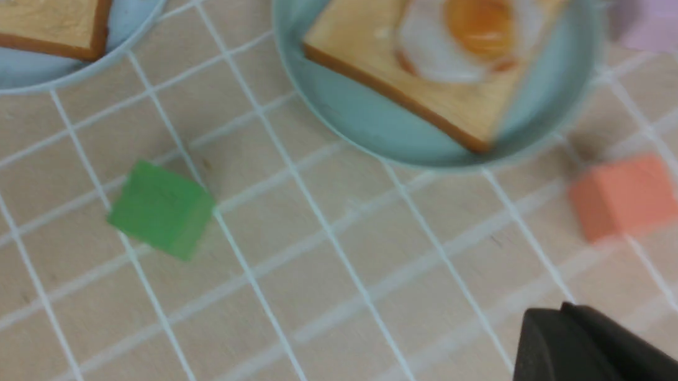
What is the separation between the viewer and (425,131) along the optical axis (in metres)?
0.329

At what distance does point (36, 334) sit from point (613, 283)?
0.309m

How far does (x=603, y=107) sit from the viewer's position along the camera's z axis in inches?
13.41

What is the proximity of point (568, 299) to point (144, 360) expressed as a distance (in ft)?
0.747

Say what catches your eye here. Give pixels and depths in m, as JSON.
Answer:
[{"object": "green cube", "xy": [161, 210], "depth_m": 0.277}]

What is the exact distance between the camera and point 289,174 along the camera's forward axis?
1.054 ft

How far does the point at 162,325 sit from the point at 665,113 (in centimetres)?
31.6

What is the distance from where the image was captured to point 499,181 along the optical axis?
0.324 metres

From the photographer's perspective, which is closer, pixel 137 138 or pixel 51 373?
pixel 51 373

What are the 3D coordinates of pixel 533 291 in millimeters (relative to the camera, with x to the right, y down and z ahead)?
(106, 55, 304)

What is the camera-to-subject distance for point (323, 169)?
323 mm

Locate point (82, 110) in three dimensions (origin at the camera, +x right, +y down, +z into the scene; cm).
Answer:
(-14.9, -4.7, 33.0)

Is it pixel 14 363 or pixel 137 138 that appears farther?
pixel 137 138

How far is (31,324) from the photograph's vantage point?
0.292 m

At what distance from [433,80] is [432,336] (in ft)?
0.467

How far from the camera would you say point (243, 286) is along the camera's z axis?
301 mm

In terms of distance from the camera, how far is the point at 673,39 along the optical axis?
338mm
